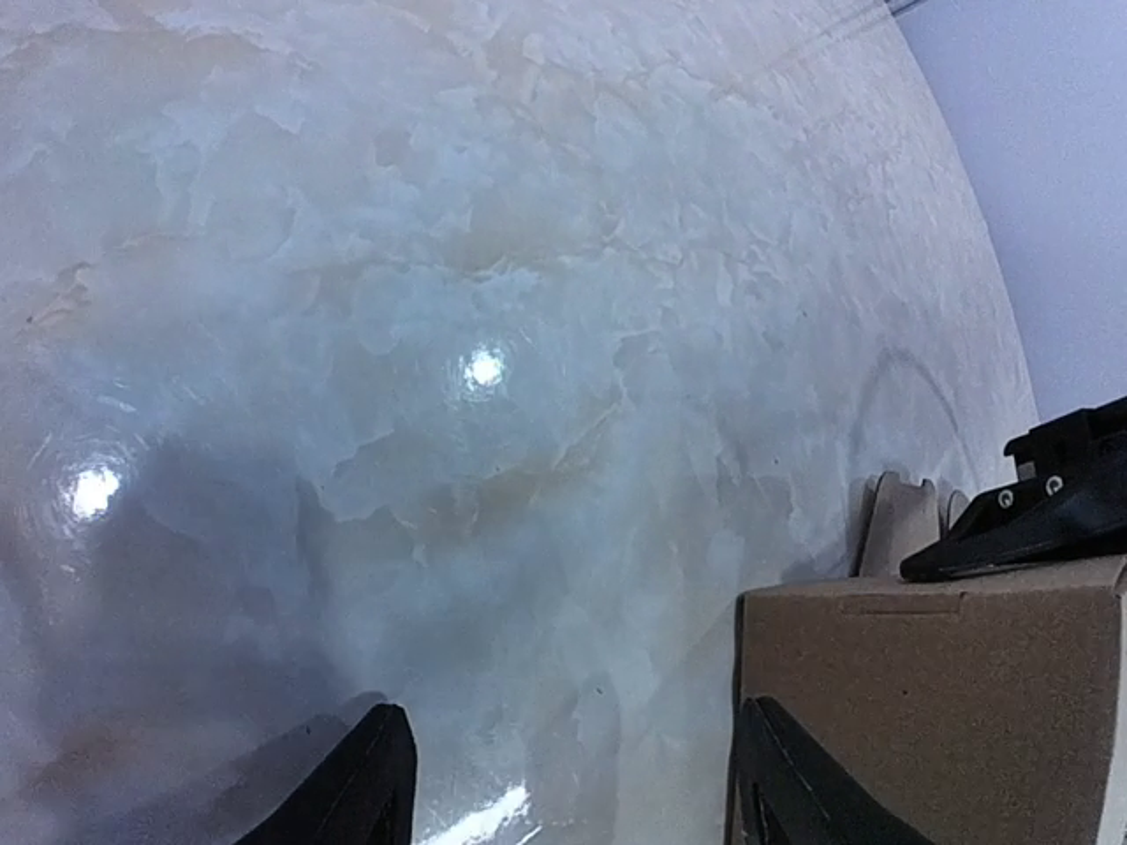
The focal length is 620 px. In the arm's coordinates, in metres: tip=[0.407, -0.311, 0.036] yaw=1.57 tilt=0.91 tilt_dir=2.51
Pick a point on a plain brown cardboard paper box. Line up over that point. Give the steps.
Plain brown cardboard paper box: at (969, 699)
Spot straight below the gripper: (492, 705)
Gap right in the image ≈ 0.071 m
Gap up in the image ≈ -0.006 m
Image right, in the arm's axes = (cos(yaw), sin(yaw)) = (cos(1.57), sin(1.57)) = (0.001, 1.000)
Image up, in the arm's axes = (-sin(yaw), cos(yaw)) = (-1.000, 0.001)
Move = gap right × image right + gap up × image up = 0.071 × (0.001, 1.000) + (-0.006) × (-1.000, 0.001) = (0.006, 0.071) m
Goal = tip + move = (0.407, -0.311) + (0.006, 0.071) = (0.413, -0.240) m
Distance to move = √(0.006² + 0.071²) = 0.071 m
Lined up before the move (within 0.02 m)? 0.071 ≥ 0.02, so no
